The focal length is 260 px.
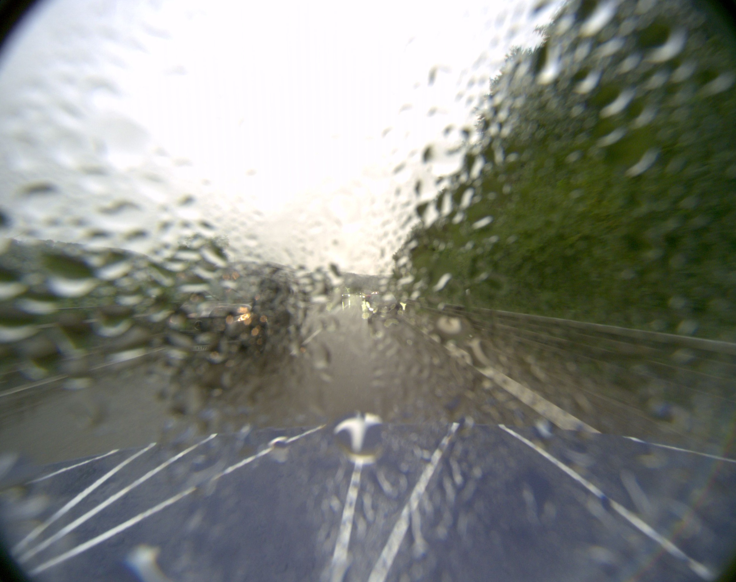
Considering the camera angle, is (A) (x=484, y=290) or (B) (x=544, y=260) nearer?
(B) (x=544, y=260)

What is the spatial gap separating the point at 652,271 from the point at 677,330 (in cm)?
123

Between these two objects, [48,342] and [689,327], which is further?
[48,342]

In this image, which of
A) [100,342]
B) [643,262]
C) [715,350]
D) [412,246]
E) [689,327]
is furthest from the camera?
[412,246]

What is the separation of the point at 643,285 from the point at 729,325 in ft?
4.77

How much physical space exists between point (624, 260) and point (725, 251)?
1.35 meters

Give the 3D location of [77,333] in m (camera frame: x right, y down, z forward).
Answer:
(-7.54, 1.02, 6.68)

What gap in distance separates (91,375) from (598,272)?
1212 cm

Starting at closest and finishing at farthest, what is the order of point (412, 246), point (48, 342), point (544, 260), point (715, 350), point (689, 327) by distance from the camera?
1. point (715, 350)
2. point (689, 327)
3. point (48, 342)
4. point (544, 260)
5. point (412, 246)

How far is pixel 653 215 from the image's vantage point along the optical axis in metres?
5.60

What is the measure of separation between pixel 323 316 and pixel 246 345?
11430 mm

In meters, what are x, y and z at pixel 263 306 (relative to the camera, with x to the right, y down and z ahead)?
(-2.81, 0.32, 6.82)

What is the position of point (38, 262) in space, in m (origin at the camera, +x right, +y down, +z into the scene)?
(-22.52, -2.15, 17.57)

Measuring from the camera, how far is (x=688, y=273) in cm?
480

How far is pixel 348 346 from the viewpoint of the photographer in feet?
25.7

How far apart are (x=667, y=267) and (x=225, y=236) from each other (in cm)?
2422

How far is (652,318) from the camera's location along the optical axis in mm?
5230

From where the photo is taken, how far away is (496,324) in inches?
278

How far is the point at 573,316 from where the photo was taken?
7.45 metres

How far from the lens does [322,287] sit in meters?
74.8

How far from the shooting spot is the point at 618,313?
6002 millimetres

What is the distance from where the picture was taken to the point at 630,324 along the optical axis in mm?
5999

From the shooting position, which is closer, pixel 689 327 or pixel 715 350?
pixel 715 350
